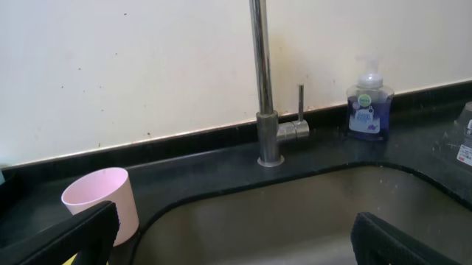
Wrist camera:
Q: Sideways adjustment for the chrome faucet, in mm? Roughly is fine.
A: right: 63 mm
Q: can u tell if the soap bottle seen at x=369, y=95 is left or right of gripper
A: right
Q: Quick check: fingertips to the chrome faucet, along the approach axis, how far, in mm? Roughly is fine.
A: 301 mm
Q: Along the approach direction, how far must the gripper still advance to reach the soap bottle seen at x=369, y=95, in mm? Roughly is fine.
A: 369 mm
